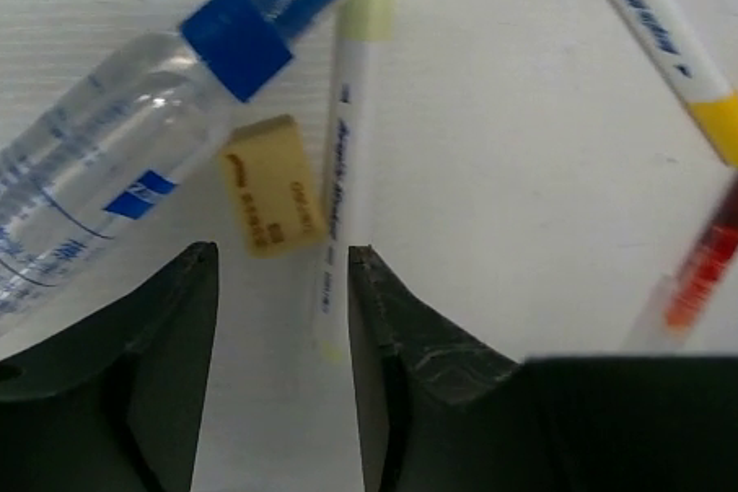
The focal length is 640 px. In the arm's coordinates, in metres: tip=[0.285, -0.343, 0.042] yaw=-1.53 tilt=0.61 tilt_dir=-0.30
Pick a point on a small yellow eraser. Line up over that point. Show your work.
Small yellow eraser: at (267, 171)
Spot straight below the gripper: (269, 232)
Offset right in the image ~ 0.000 m
Offset up in the image ~ 0.017 m
Image right, in the arm's axes = (cos(yaw), sin(yaw)) = (cos(-1.53), sin(-1.53)) = (0.041, -0.999)
Image up, in the arm's axes = (-sin(yaw), cos(yaw)) = (0.999, 0.041)
Move = offset right * image right + offset up * image up = 0.000 * (0.041, -0.999) + 0.017 * (0.999, 0.041) = (0.017, 0.001) m
Goal = tip + move = (0.285, -0.343) + (0.017, 0.001) = (0.302, -0.342) m
Length of the move = sqrt(0.017**2 + 0.001**2) = 0.017 m
Lined up before the move (within 0.02 m)? 0.017 < 0.02, so yes
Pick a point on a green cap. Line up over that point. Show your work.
Green cap: at (365, 18)
Spot straight below the gripper: (269, 232)
Offset right in the image ~ 0.025 m
Offset up in the image ~ 0.053 m
Image right, in the arm's axes = (cos(yaw), sin(yaw)) = (cos(-1.53), sin(-1.53)) = (0.041, -0.999)
Image up, in the arm's axes = (-sin(yaw), cos(yaw)) = (0.999, 0.041)
Move = offset right * image right + offset up * image up = 0.025 * (0.041, -0.999) + 0.053 * (0.999, 0.041) = (0.054, -0.023) m
Goal = tip + move = (0.285, -0.343) + (0.054, -0.023) = (0.339, -0.366) m
Length of the move = sqrt(0.054**2 + (-0.023)**2) = 0.059 m
Lined up before the move (within 0.02 m)? 0.059 >= 0.02, so no
